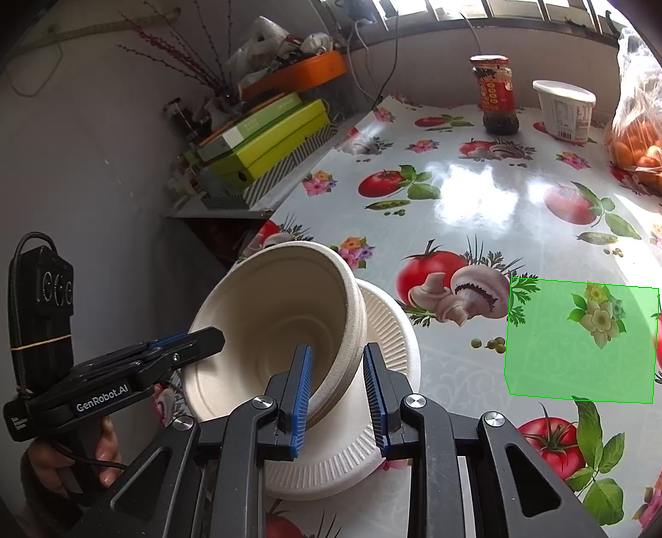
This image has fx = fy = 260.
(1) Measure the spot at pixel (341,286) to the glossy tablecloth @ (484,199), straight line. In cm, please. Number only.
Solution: 20.9
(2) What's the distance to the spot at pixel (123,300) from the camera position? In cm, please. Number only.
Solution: 78.9
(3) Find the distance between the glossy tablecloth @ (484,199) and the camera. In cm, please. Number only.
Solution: 24.4
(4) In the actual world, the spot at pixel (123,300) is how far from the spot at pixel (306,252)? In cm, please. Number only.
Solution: 102.1
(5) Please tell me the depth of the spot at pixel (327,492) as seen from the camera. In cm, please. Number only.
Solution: 10.8
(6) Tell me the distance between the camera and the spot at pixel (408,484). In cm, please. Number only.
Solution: 11.3
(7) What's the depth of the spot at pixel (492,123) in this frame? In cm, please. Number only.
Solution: 32.2
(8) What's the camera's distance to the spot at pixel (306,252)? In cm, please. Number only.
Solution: 16.8
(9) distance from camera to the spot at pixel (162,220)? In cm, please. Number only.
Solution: 88.5
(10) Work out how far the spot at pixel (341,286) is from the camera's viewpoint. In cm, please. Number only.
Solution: 14.2
